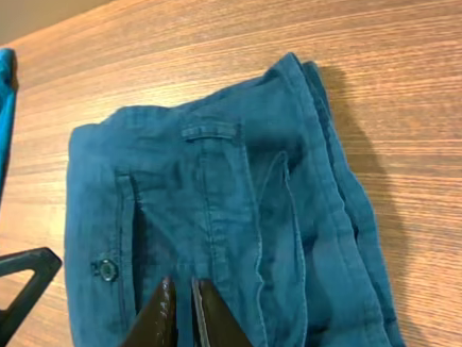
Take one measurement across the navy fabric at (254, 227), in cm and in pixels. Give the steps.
Real size: about 22.7 cm
Edges: (66, 272), (368, 200)
Size in the image = sqrt((368 - 66)^2 + (272 - 200)^2) = 310 px
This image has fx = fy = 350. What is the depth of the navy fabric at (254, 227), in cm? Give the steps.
Distance = focal length * real size / size in the image = 350 * 22.7 / 310 = 25.6 cm
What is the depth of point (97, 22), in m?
0.469
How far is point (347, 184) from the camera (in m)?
0.233
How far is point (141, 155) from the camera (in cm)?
26.1
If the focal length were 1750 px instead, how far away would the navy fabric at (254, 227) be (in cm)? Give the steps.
Distance = focal length * real size / size in the image = 1750 * 22.7 / 310 = 128.1 cm
